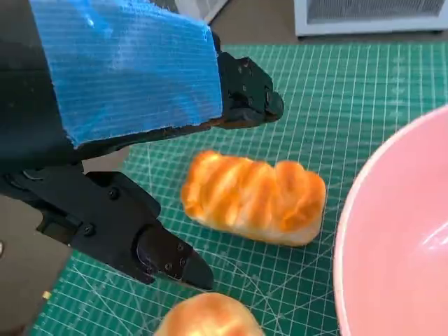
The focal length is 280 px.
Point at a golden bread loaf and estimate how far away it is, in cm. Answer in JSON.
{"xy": [255, 197], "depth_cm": 19.4}
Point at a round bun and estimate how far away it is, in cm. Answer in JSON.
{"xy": [206, 319], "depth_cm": 15.9}
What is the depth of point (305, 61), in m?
0.306
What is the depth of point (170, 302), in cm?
21.1
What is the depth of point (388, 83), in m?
0.264
